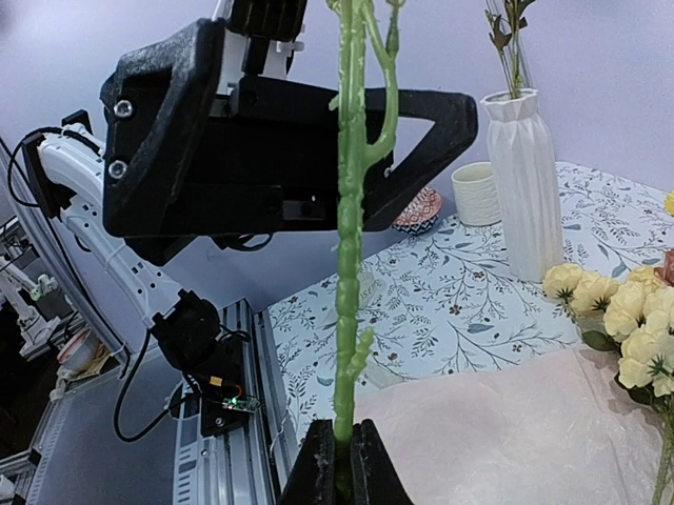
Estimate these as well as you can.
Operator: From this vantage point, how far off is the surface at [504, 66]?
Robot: 35.2 cm.
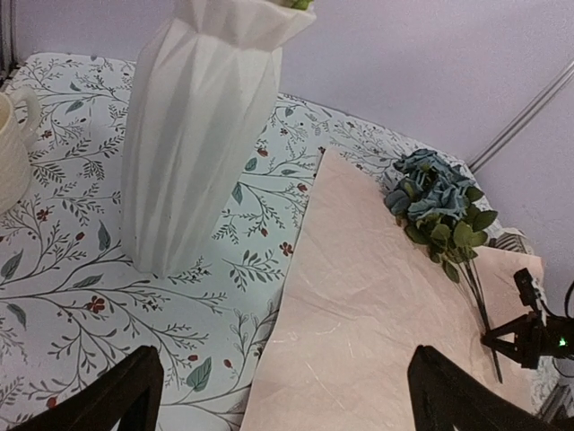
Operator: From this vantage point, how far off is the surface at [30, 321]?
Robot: 18.0 cm.
